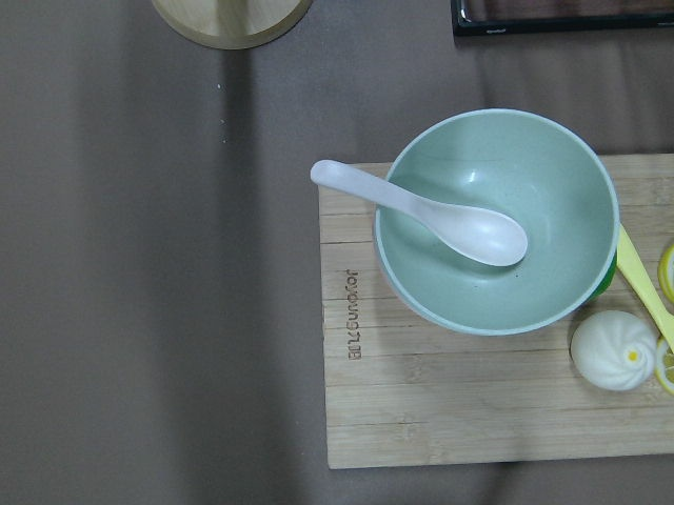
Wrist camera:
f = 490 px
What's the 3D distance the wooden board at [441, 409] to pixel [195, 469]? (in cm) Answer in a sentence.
The wooden board at [441, 409] and pixel [195, 469] sit about 20.0 cm from each other.
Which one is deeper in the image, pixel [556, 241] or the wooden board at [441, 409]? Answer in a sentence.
Of the wooden board at [441, 409] and pixel [556, 241], the more remote from the camera is the wooden board at [441, 409].
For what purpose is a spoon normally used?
Eating or stirring food
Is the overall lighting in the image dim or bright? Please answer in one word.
Dim
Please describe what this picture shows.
A pale green bowl with a white spoon in it rests on a wooden board, beside a white bun-shaped object and other small items on a dark surface.
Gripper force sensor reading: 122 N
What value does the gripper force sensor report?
The gripper force sensor reports 122 N.
